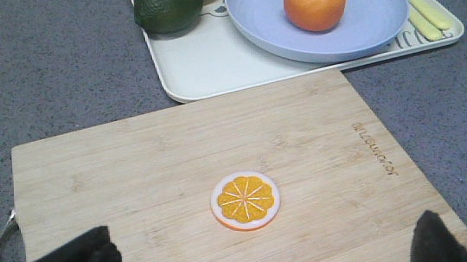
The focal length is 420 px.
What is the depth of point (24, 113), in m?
0.425
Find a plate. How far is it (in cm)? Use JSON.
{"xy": [377, 9], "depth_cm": 56.4}
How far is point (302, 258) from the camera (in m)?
0.322
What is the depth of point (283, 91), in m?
0.441
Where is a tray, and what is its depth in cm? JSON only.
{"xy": [210, 61], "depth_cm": 48.7}
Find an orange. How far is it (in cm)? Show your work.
Position in the image: (314, 2)
Edges: (284, 5), (344, 5)
Apparent span = 344 − 284 = 60 px
True span ≈ 7.1 cm
Distance from the camera = focal length × true span / apparent span = 420 × 7.1 / 60 = 49.7 cm
